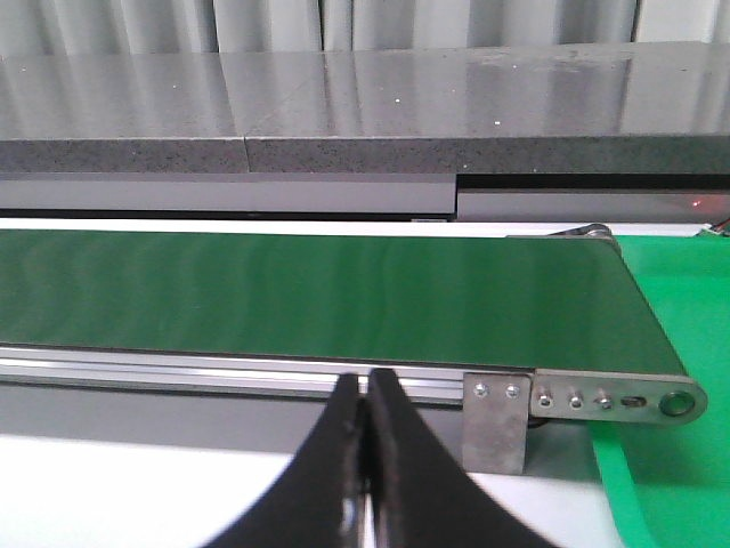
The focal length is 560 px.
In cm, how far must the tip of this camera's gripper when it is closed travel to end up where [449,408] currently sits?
21.0

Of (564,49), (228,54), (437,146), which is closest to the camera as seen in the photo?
(437,146)

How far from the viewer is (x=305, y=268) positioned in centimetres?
39.1

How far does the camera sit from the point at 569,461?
325mm

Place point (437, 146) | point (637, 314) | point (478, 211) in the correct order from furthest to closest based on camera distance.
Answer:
point (478, 211), point (437, 146), point (637, 314)

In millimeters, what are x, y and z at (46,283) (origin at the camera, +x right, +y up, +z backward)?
(-216, -16, -389)

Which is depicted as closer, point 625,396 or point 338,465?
point 338,465

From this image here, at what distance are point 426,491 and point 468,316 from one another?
0.874 feet

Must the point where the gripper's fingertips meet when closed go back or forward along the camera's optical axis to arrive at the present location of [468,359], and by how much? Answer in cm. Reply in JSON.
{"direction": "forward", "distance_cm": 18.1}

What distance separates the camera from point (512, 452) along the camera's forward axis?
1.018 ft

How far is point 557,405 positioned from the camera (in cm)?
28.7

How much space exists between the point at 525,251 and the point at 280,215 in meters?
0.324

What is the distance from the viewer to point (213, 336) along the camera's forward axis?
0.326 m

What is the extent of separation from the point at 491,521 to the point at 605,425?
0.268 m

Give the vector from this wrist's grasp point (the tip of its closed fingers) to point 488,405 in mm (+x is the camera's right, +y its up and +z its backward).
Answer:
(64, -44, -180)

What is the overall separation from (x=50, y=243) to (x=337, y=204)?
287mm

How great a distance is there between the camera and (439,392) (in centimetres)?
30.0

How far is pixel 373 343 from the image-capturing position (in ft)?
1.029

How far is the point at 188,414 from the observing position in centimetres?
37.3

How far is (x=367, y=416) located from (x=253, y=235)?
36.2 centimetres

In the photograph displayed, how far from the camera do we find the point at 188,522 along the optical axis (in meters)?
0.302

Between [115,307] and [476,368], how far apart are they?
22.7cm

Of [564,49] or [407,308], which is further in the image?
[564,49]

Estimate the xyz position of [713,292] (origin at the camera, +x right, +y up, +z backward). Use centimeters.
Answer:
(28.9, -2.6, -46.5)

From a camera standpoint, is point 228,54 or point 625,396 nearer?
point 625,396

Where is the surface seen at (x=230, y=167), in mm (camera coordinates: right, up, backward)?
(-140, 101, -606)

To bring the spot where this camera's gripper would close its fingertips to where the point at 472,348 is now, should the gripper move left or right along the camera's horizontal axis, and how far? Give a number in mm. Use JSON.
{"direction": "right", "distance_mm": 57}
